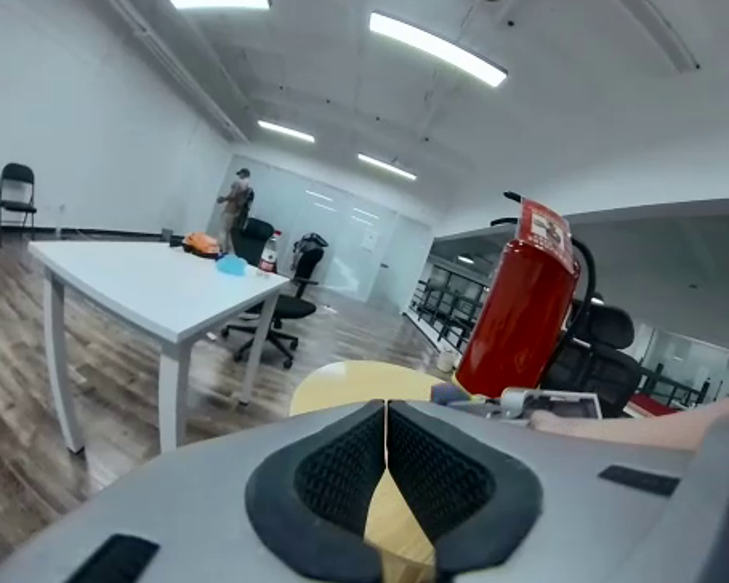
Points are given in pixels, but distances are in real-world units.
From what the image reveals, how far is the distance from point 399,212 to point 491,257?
240.5 centimetres

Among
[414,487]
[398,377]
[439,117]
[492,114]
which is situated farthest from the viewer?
[439,117]

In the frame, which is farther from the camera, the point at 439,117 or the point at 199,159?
the point at 199,159

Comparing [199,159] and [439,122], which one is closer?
[439,122]

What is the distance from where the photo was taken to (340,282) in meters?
5.45

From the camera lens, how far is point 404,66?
2610mm

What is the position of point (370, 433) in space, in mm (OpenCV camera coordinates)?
(2, 60, 95)

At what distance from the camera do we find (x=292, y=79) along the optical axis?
358.5 cm

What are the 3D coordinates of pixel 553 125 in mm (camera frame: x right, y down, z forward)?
(2515, -2243, 2282)

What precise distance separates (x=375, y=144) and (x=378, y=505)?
5.84 m

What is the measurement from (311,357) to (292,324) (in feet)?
2.47

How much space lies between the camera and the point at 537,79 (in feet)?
5.96

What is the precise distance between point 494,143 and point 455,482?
484.8 cm

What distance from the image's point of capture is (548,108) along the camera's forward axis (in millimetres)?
2111

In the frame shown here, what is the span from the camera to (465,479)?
63 millimetres

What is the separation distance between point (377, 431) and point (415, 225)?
556.9cm

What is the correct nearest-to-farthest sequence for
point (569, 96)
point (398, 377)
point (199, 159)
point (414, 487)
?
1. point (414, 487)
2. point (398, 377)
3. point (569, 96)
4. point (199, 159)

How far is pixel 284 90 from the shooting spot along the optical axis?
404.0 centimetres

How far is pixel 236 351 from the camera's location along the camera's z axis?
173.1 cm

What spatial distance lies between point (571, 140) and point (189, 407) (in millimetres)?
4310

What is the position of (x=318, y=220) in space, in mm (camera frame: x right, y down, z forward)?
(-1056, -1597, 5266)

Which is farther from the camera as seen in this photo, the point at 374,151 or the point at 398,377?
the point at 374,151

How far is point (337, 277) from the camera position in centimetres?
543.0
